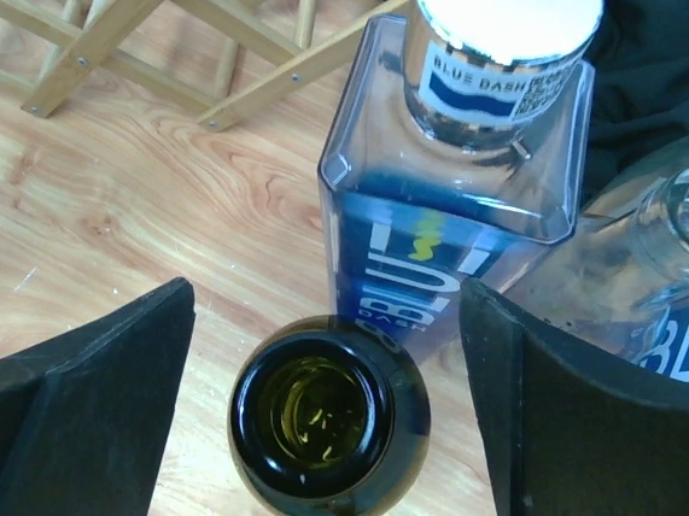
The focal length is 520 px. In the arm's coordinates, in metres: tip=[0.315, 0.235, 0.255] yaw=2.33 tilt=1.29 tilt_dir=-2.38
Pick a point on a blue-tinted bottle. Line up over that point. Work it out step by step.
Blue-tinted bottle: at (451, 159)
Where the gripper would land: (338, 387)
Error right in the picture ≈ 0.029 m
Error up in the picture ≈ 0.016 m
Picture right, in the arm's axes = (cos(yaw), sin(yaw)) = (cos(2.33), sin(2.33)) = (-0.688, 0.725)
Picture up, in the arm's axes = (-sin(yaw), cos(yaw)) = (-0.725, -0.688)
Move = error right × picture right + error up × picture up = 0.029 × (-0.688, 0.725) + 0.016 × (-0.725, -0.688) = (-0.032, 0.010) m
Target = tip + move = (0.315, 0.235) + (-0.032, 0.010) = (0.283, 0.245) m
Length of the move = √((-0.032)² + 0.010²) = 0.034 m
Lined up to begin with (within 0.02 m)? 0.034 ≥ 0.02, so no
